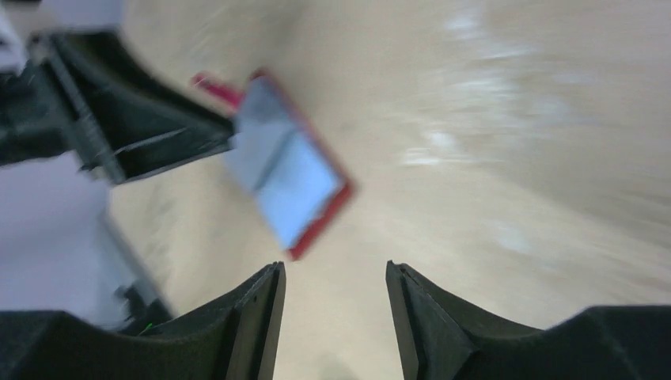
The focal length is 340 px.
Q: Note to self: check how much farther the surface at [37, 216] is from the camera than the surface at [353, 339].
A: 31.6 cm.
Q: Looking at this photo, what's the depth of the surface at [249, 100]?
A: 32.1 cm.
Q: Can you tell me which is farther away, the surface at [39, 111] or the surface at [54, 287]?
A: The surface at [54, 287].
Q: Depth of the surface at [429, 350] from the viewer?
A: 9.4 cm.
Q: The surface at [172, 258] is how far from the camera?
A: 48.5 cm.
